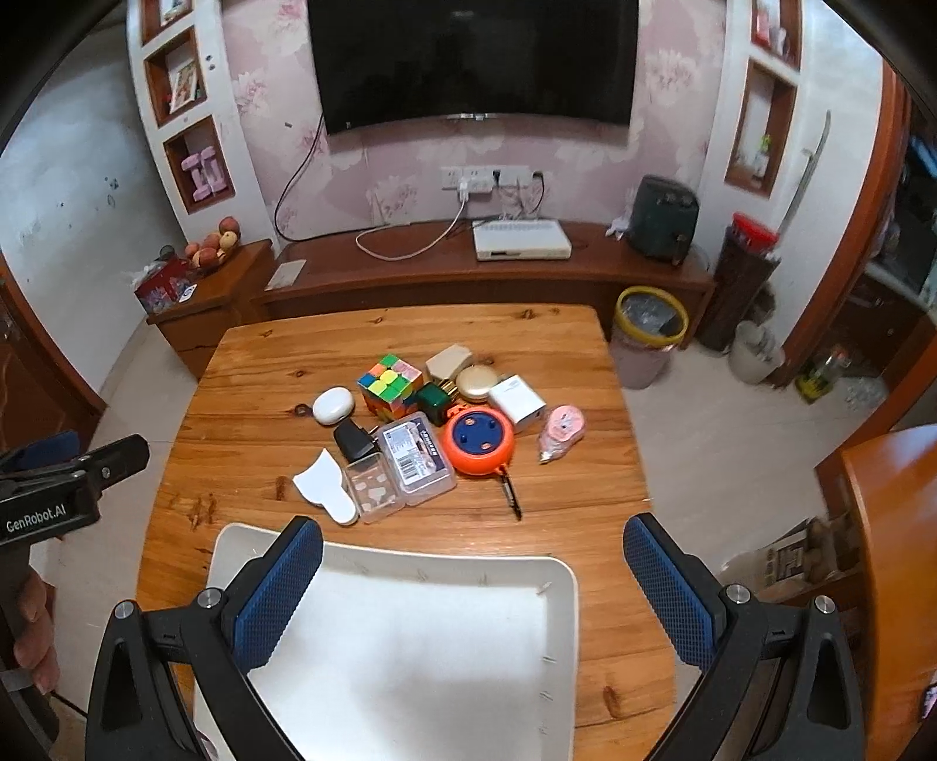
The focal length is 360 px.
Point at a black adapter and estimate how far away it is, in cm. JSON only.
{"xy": [354, 439], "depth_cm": 38.4}
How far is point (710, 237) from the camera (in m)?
1.17
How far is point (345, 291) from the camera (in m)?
1.13
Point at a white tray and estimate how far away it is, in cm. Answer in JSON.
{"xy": [410, 650], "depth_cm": 27.8}
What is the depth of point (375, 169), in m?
1.10
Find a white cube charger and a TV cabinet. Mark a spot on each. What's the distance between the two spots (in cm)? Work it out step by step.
White cube charger: at (517, 401), depth ≈ 40.4 cm
TV cabinet: at (445, 270), depth ≈ 108.7 cm
Offset across the image ≈ 46.5 cm
Depth offset = 108.7 - 40.4 = 68.3 cm
Total distance = √(offset across the image² + depth offset²) = √(46.5² + 68.3²) = 82.6 cm
